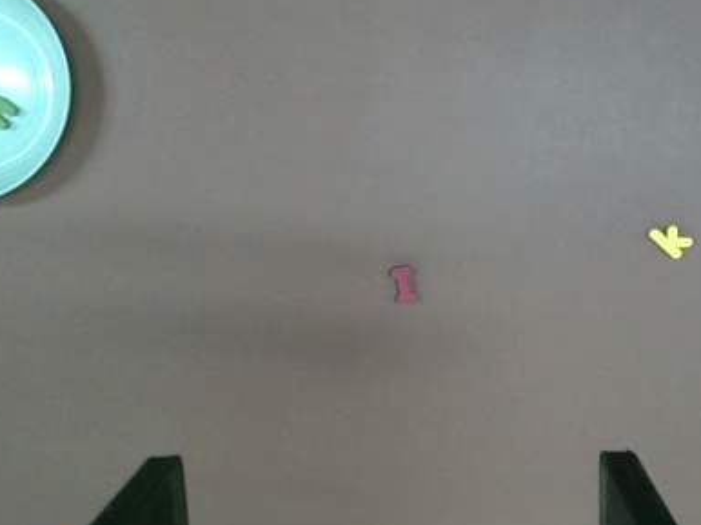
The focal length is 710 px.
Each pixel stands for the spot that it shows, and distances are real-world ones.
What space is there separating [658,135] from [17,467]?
2.130 feet

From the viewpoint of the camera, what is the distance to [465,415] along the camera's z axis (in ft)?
2.060

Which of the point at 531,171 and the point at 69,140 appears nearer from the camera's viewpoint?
the point at 531,171

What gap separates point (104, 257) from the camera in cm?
65.7

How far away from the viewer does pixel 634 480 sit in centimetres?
12.9

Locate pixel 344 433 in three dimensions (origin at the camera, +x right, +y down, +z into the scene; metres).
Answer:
(-0.004, 0.152, 0.647)

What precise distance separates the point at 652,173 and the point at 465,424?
274mm

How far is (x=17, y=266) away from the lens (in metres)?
0.671

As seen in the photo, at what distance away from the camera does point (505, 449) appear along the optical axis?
62.7 cm

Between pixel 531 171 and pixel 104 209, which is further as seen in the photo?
pixel 104 209

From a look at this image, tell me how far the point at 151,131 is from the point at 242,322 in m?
0.186

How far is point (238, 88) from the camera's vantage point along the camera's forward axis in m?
0.617

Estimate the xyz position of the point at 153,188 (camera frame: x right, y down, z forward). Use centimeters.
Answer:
(-17.1, -6.7, 64.1)

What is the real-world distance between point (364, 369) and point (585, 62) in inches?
13.00

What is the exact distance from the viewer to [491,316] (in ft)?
2.007

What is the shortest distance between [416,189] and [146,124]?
244 millimetres

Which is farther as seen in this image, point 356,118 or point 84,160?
point 84,160

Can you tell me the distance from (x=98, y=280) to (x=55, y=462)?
174 millimetres

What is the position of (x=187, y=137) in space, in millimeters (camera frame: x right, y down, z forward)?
(-140, -111, 630)

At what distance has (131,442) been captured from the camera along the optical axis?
2.227ft

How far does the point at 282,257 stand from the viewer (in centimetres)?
63.3
